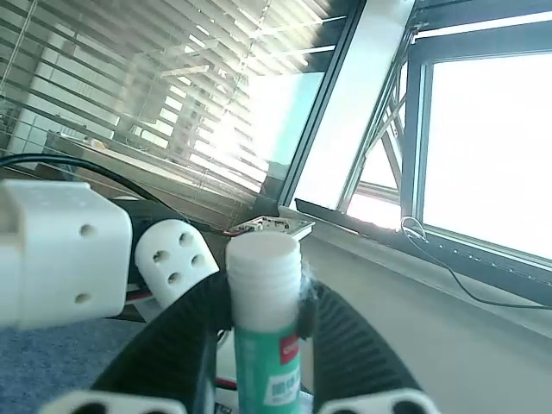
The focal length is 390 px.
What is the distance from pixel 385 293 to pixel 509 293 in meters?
0.177

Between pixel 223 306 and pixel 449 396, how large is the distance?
1.574 feet

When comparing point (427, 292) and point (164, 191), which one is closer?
point (427, 292)

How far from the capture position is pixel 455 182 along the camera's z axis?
0.904 m

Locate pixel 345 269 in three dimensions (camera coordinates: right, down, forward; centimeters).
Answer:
(9.8, 10.2, 63.9)

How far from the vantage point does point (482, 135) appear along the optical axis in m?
0.841

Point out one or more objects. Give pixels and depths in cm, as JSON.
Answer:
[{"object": "green glue stick", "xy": [266, 319], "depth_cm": 10.8}]

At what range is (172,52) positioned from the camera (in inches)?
26.05

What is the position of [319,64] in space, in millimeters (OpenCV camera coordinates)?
(70, -297, 809)

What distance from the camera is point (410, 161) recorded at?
975 millimetres

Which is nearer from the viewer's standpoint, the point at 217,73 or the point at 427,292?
the point at 427,292

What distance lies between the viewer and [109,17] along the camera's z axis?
1.979 feet

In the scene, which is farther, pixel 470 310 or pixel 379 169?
pixel 379 169

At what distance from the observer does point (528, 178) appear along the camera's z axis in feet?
2.556

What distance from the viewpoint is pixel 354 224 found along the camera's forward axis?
61.3 centimetres

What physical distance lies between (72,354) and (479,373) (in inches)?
20.07

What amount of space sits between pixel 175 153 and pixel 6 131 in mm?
248

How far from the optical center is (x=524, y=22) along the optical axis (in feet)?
2.406
